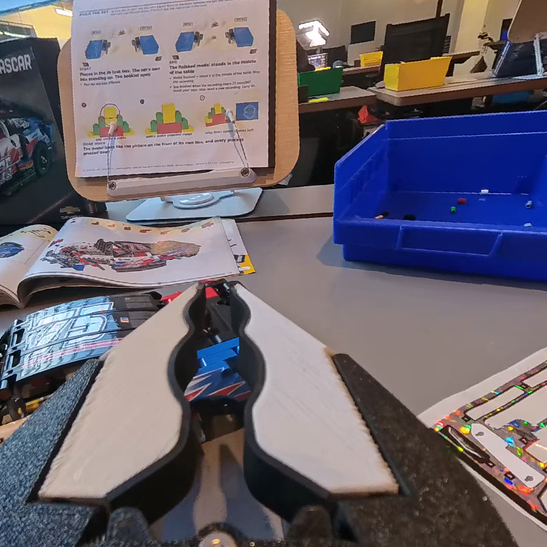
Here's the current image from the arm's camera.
Q1. Quick one: depth of the partly built car at <54, 340> in centimeters? Return JSON.
A1. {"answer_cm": 18.6}

Q2. camera to the spot at <250, 240> distance pls
In centimeters, please. Return JSON.
A2. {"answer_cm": 49.0}

Q3. Looking at this photo, is the spot at <130, 74> or the spot at <535, 312> farther from where the picture was taken? Return JSON.
A3. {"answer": "spot at <130, 74>"}

Q4. Which of these is closer to the viewer: the spot at <145, 173> or the spot at <332, 384>? Return JSON.
A4. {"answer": "spot at <332, 384>"}

Q5. For the spot at <192, 40> and the spot at <513, 347>, which is farther from the camera? Return JSON.
A5. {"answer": "spot at <192, 40>"}

Q6. So how far is the partly built car at <54, 340> from the spot at <332, 384> in centimeters? Return JSON.
A6. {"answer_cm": 17.2}

